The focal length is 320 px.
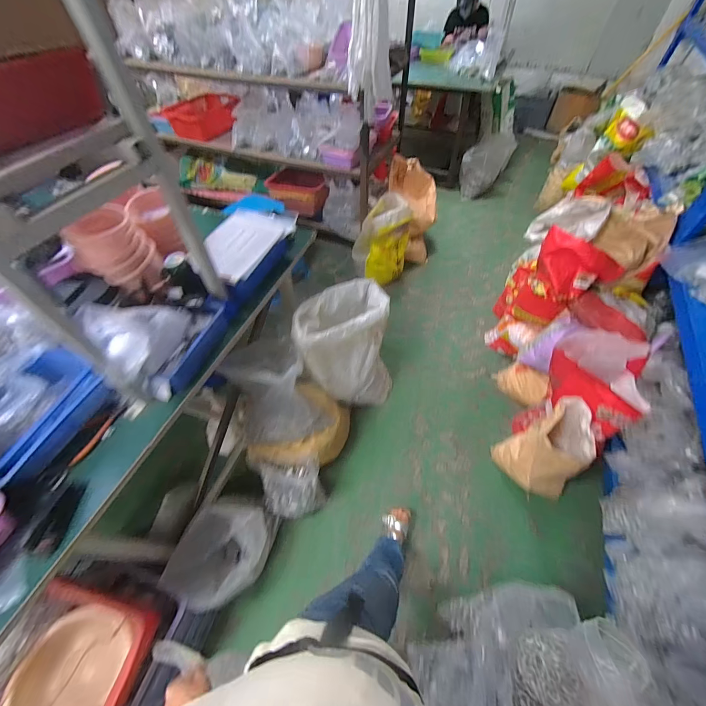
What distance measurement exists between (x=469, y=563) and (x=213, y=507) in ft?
3.093

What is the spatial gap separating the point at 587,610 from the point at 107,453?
1.479m

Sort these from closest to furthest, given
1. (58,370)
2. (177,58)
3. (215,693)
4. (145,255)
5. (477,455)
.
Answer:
(215,693), (58,370), (145,255), (477,455), (177,58)

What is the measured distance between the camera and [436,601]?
3.576ft

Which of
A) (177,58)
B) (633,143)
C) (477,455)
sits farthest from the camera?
(633,143)

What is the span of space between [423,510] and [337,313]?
2.785 ft

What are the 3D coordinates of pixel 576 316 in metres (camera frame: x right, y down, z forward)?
(1.020, -0.164, 1.459)

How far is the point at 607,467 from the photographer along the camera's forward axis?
1238 millimetres

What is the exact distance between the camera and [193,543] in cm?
100.5

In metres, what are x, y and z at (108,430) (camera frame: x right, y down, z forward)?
(-0.548, 0.173, 0.717)

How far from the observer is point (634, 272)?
141.1 cm

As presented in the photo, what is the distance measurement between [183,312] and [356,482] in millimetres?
921

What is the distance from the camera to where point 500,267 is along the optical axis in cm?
209.4

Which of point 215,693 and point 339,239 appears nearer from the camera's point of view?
point 215,693

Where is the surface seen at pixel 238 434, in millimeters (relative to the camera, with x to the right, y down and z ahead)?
(-466, 331, 1304)

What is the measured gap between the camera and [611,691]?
33.4 centimetres

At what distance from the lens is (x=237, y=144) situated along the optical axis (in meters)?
1.826

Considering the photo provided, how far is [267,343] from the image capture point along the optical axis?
1586 millimetres

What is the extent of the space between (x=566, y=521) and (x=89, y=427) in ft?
4.983

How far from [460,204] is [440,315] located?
1235mm

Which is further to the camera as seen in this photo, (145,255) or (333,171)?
(333,171)

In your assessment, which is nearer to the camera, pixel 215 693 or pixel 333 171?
pixel 215 693

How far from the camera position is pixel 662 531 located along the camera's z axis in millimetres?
979
